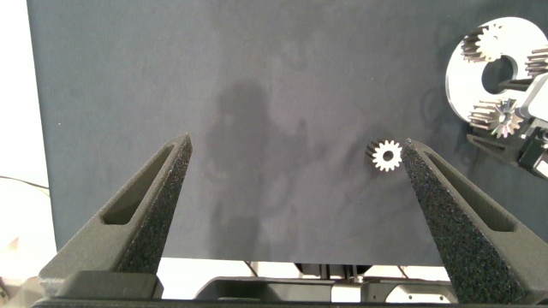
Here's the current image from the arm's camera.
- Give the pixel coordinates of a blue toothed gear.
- The camera can't see the blue toothed gear from here.
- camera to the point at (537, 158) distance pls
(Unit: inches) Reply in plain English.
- The camera is 11.5 inches from the point at (537, 158).
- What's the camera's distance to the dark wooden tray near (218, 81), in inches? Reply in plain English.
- I can't see the dark wooden tray here.
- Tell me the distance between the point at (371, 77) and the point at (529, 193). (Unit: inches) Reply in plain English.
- Around 12.3 inches.
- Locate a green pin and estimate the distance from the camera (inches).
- I can't answer that: there isn't a green pin in the photo.
